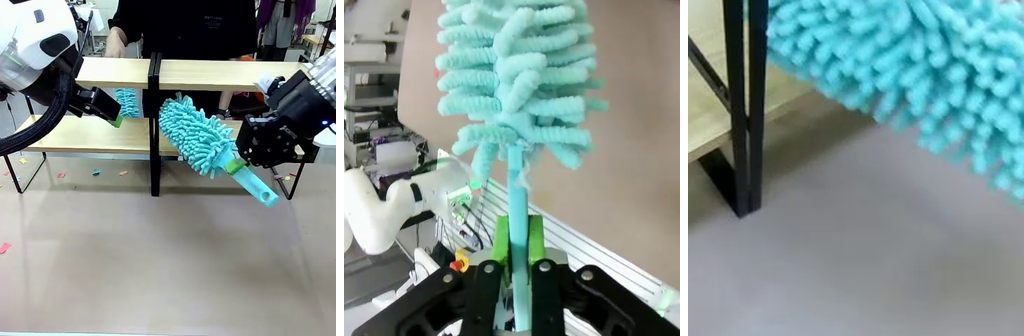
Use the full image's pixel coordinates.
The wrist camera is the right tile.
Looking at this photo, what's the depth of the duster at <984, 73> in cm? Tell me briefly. Looks like 25.3 centimeters.
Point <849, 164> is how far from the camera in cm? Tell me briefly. 53.8 centimeters from the camera.
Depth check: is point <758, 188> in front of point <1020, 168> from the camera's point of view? nope
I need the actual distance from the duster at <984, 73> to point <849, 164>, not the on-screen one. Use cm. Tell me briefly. Straight line: 29.6 centimeters.
